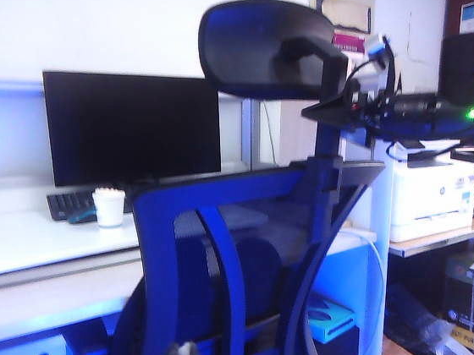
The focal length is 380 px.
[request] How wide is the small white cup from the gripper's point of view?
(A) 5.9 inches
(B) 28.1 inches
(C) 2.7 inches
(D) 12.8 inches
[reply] C
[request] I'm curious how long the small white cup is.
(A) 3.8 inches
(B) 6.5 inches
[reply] A
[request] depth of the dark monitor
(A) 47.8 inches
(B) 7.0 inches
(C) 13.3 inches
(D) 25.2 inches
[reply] A
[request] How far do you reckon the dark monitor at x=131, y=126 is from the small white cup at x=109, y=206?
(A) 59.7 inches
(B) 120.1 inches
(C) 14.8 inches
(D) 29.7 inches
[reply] C
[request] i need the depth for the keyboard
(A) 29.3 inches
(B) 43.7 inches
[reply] B
